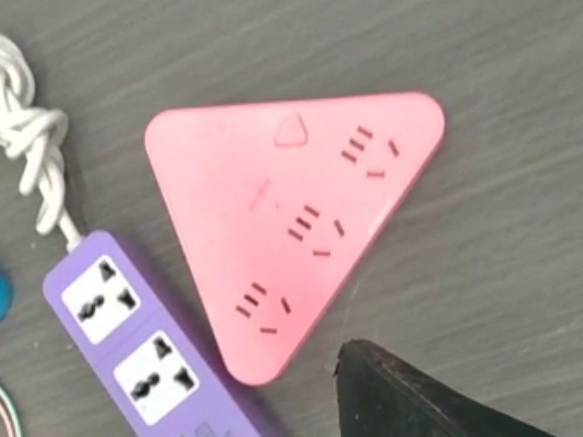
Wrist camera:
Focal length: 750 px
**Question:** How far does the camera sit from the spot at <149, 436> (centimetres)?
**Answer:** 34.1 cm

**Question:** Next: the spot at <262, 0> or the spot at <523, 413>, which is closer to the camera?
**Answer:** the spot at <523, 413>

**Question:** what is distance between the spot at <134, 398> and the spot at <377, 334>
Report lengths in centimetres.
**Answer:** 11.8 cm

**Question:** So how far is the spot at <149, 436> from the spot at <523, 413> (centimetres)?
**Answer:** 16.5 cm

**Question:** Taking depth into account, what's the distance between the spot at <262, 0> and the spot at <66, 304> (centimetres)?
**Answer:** 19.1 cm

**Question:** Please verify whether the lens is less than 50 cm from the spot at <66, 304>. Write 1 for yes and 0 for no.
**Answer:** 1

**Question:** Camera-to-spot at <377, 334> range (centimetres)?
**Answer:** 35.8 cm

